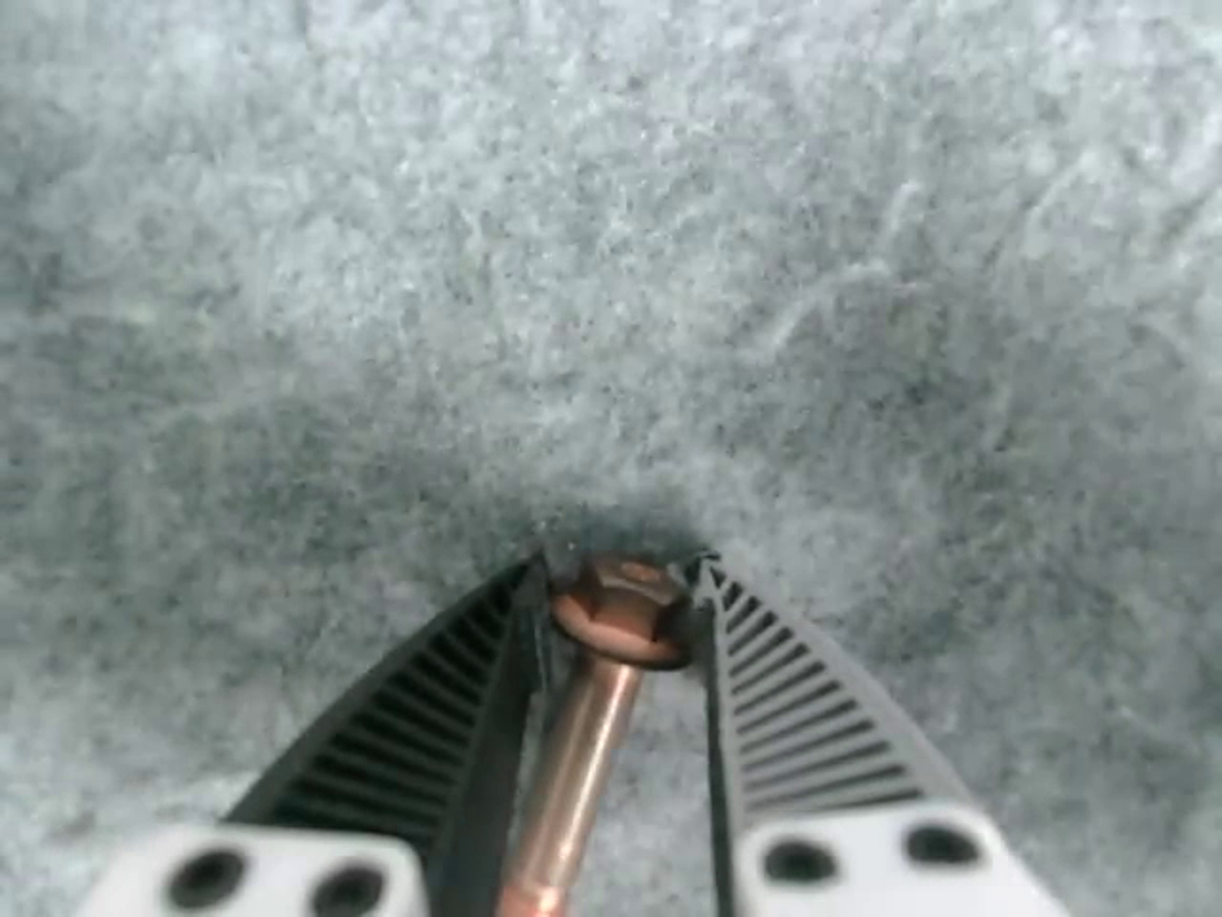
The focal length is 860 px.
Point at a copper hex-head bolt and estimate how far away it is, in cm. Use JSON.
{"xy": [621, 610], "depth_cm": 11.2}
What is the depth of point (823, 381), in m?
0.12
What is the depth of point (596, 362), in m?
0.12
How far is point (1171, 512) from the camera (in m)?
0.12
